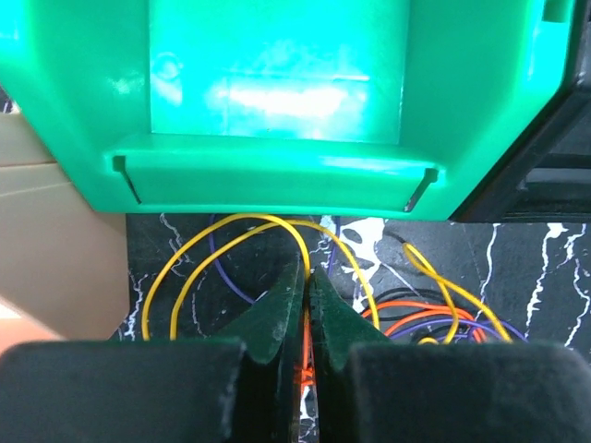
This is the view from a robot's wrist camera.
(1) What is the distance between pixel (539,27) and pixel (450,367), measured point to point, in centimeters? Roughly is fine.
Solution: 8 cm
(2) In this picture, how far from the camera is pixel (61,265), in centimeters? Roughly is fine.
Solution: 11 cm
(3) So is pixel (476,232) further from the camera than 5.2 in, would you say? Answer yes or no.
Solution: yes
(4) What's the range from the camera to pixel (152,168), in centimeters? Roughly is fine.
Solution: 12 cm
